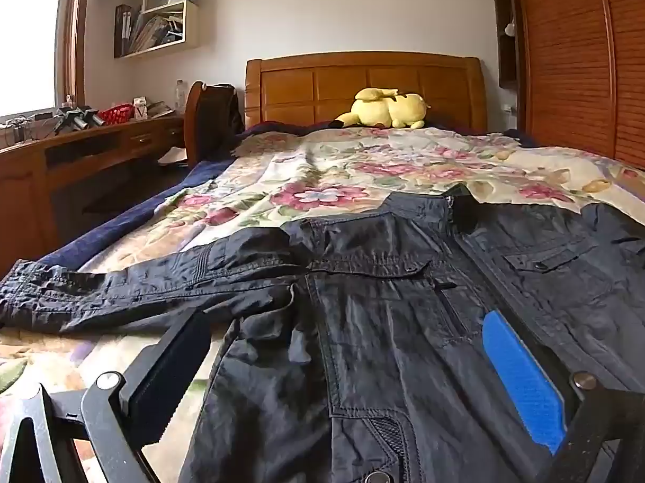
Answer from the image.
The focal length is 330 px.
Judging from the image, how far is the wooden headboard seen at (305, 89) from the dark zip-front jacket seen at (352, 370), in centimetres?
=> around 177.2 centimetres
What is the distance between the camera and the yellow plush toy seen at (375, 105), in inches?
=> around 61.5 inches
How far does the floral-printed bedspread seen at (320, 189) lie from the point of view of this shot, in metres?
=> around 0.760 metres
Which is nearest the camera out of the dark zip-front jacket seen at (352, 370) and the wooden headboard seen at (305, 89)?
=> the dark zip-front jacket
